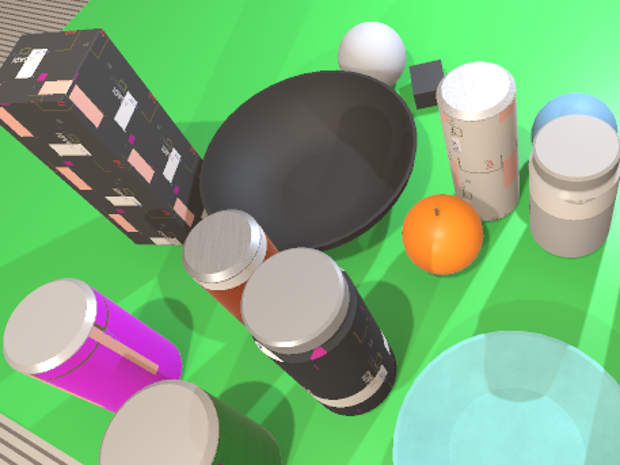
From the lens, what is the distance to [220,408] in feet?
1.202

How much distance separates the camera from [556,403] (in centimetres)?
38.9

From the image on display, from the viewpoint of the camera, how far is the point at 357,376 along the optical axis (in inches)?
14.71

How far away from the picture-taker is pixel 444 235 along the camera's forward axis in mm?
424

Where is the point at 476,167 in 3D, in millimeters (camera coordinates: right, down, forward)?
(120, -47, 416)

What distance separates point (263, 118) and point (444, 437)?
332 mm

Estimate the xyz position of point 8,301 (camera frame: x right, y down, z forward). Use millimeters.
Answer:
(-280, 65, 599)

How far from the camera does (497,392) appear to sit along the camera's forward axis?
0.406 metres

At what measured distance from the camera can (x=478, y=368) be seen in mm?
410

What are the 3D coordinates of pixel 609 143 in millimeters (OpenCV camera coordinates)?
(192, -57, 361)

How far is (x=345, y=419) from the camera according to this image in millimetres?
436

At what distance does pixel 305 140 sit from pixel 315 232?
10.6 cm

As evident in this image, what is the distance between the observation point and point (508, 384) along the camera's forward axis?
0.405 m

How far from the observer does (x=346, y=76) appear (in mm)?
545
